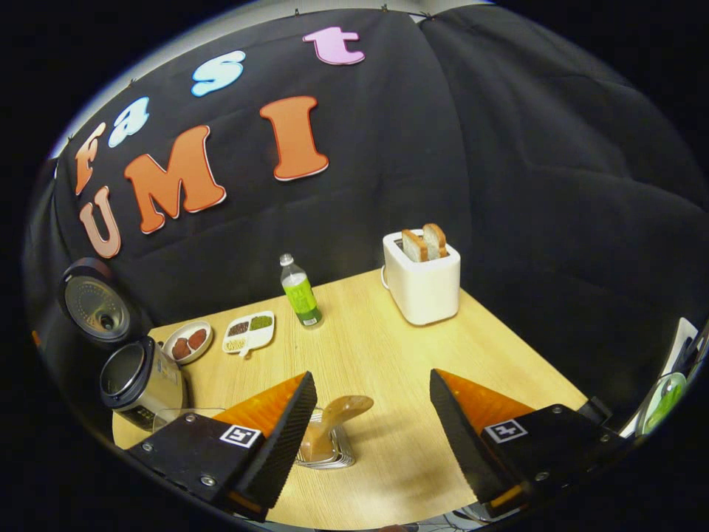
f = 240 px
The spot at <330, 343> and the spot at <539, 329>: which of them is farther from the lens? spot at <539, 329>
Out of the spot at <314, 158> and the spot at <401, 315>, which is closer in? spot at <401, 315>
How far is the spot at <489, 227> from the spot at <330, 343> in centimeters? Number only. 69.5
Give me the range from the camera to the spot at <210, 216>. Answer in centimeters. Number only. 66.0
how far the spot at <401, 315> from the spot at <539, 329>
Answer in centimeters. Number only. 56.2
